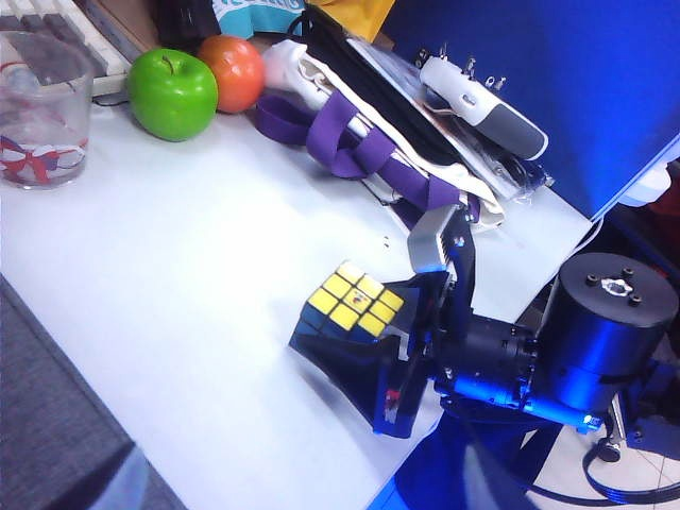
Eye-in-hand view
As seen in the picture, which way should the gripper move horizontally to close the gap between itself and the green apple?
Left
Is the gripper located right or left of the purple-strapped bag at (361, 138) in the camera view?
Left
